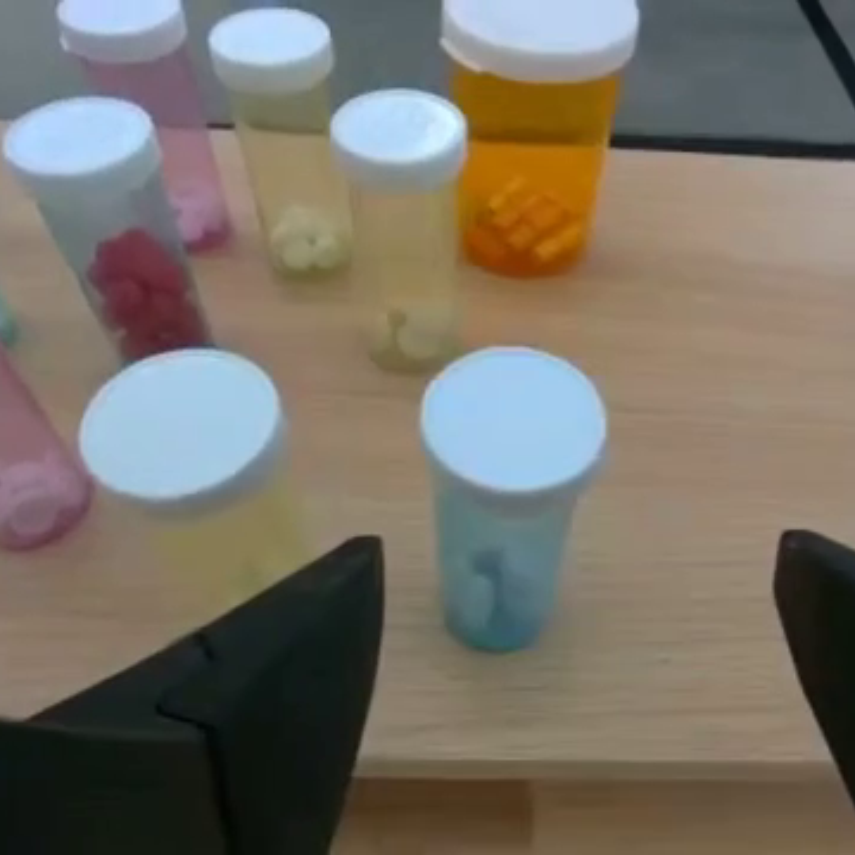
the teal medicine bottle located at x=509, y=499 in-plane TCP correction ... Left: 10 mm, up: 12 mm.
the teal medicine bottle located at x=509, y=499 z-depth ... 103 mm.
